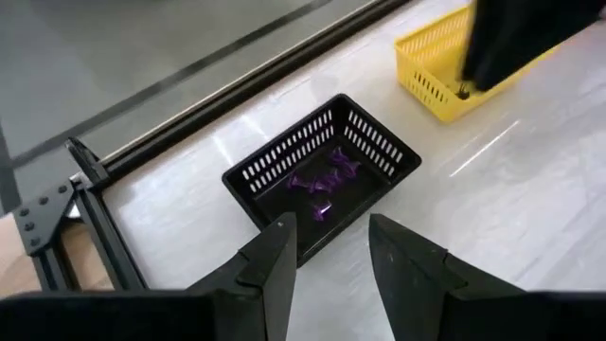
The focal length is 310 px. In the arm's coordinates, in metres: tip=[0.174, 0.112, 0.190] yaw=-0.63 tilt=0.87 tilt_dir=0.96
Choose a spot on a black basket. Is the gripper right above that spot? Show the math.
Black basket: pixel (339, 126)
Going straight down, the gripper lands at: (324, 302)
Error right in the picture ≈ 0.023 m
Error up in the picture ≈ 0.183 m
Picture right, in the arm's axes = (cos(yaw), sin(yaw)) = (cos(-0.63), sin(-0.63)) = (0.808, -0.589)
Picture up, in the arm's axes = (-sin(yaw), cos(yaw)) = (0.589, 0.808)
Move = error right × picture right + error up × picture up = 0.023 × (0.808, -0.589) + 0.183 × (0.589, 0.808) = (0.126, 0.134) m
New position = tip + move = (0.174, 0.112) + (0.126, 0.134) = (0.300, 0.246) m
Distance to move = √(0.126² + 0.134²) = 0.184 m
Lined up (within 0.02 m)? 0.184 ≥ 0.02, so no
